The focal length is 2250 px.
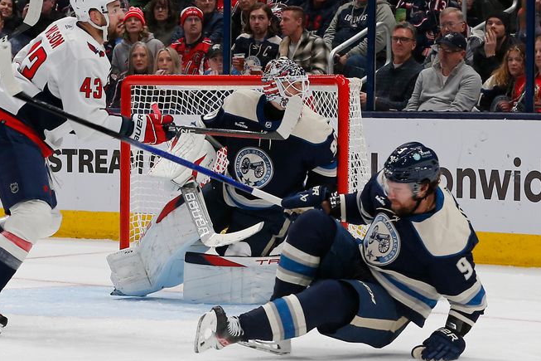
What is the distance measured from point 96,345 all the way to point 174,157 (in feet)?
3.06

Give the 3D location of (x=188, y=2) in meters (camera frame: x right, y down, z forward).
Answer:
(-0.51, -1.11, 14.02)

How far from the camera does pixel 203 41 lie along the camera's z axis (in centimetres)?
1330

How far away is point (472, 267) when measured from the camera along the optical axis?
5.94m

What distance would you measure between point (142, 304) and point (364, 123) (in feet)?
11.8

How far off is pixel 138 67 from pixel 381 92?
185 cm

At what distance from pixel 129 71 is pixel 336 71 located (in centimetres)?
154

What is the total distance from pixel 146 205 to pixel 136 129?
327 cm

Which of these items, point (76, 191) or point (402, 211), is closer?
point (402, 211)

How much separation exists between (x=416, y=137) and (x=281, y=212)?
295 cm

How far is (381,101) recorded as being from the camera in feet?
38.8

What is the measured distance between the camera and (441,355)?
6.10m

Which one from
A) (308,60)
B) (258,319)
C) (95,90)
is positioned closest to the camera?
(258,319)

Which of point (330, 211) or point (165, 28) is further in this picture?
point (165, 28)

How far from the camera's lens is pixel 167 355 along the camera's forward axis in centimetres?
629

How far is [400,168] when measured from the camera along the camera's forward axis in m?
5.79

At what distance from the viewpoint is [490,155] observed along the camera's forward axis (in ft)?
36.2

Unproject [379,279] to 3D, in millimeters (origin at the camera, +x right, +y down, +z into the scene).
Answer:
(296, 267, 6089)

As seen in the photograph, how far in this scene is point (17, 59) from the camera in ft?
24.5

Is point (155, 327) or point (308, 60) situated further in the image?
point (308, 60)

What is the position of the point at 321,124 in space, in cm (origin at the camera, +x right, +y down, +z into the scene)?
(19, -21, 853)

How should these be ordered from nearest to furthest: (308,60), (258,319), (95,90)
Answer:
(258,319) → (95,90) → (308,60)

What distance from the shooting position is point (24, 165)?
7.14 metres
